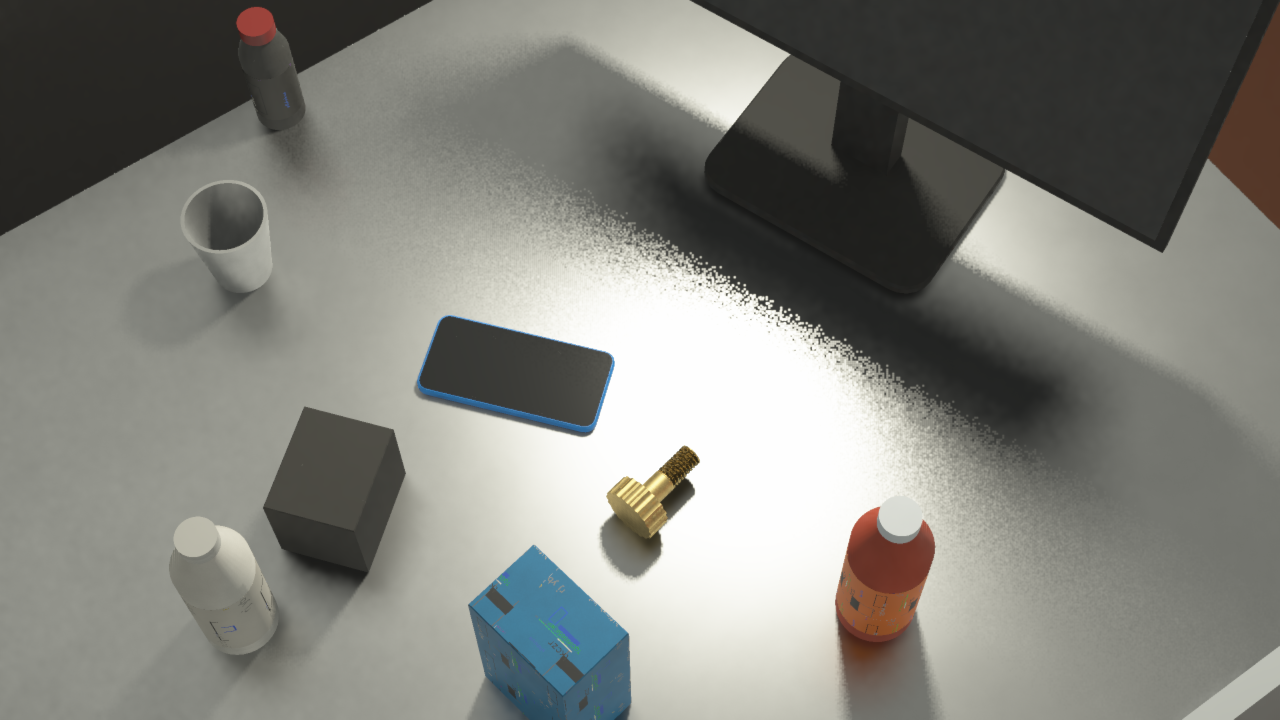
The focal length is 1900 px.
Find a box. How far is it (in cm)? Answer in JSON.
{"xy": [335, 489], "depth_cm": 140.7}
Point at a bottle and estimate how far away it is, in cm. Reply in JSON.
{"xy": [223, 586], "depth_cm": 133.0}
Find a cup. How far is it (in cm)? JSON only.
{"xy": [230, 227], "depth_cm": 157.8}
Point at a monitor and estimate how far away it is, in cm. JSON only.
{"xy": [991, 89], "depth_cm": 142.5}
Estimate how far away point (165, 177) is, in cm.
163.4
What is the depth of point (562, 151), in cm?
164.4
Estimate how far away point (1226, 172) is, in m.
2.544
